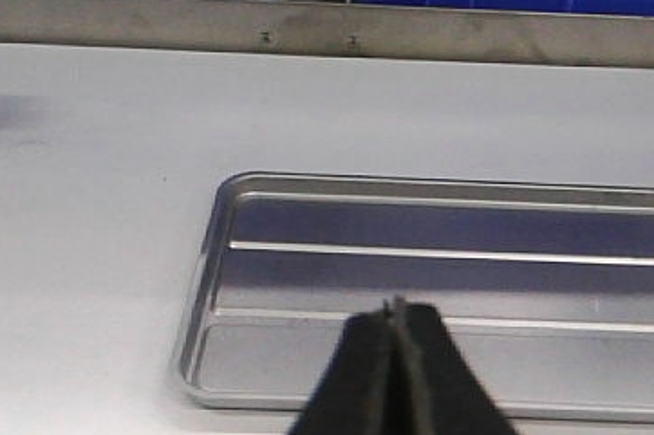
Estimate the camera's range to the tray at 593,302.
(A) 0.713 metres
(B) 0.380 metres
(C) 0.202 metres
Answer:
(B) 0.380 metres
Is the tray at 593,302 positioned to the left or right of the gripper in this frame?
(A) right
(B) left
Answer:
(A) right
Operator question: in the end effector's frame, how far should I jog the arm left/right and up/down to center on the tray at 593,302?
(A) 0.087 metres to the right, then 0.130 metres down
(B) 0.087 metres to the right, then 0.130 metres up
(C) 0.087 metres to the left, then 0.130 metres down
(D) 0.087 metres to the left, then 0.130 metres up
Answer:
(A) 0.087 metres to the right, then 0.130 metres down
